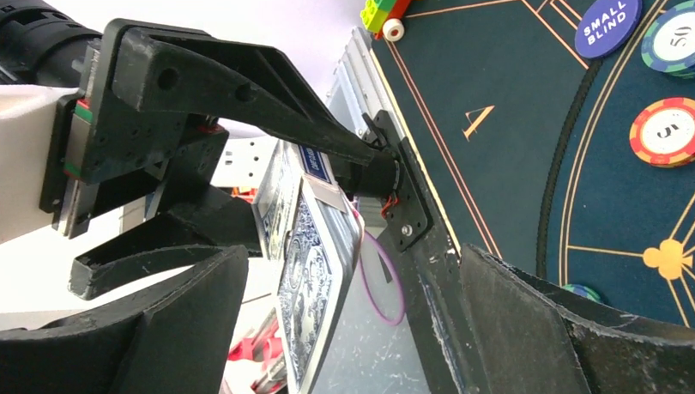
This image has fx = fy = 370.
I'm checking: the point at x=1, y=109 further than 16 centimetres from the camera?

no

